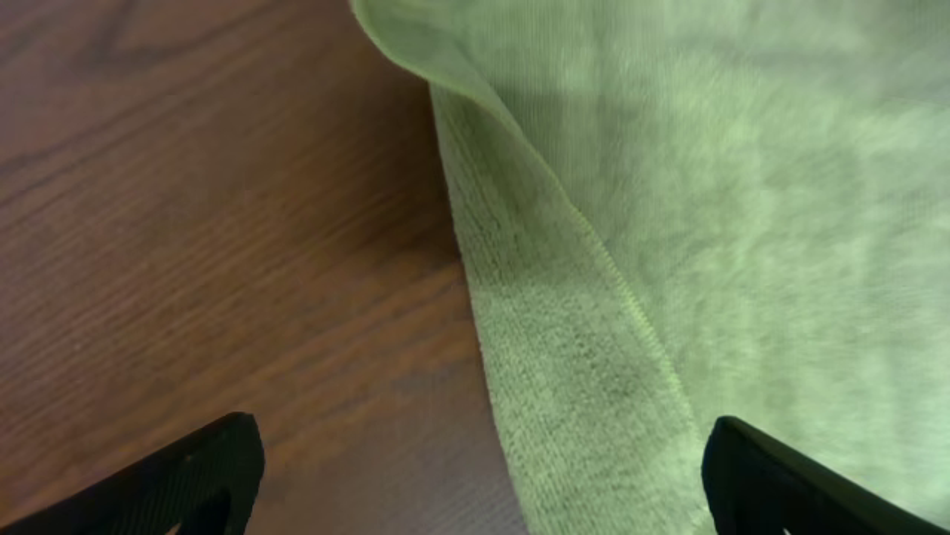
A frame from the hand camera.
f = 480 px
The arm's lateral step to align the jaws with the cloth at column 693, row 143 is 10.2 cm to the right.
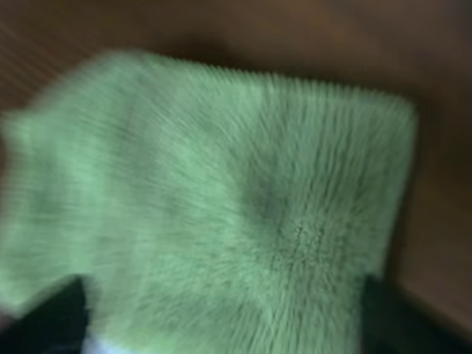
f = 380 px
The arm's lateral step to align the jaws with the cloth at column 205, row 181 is 0.5 cm to the left.
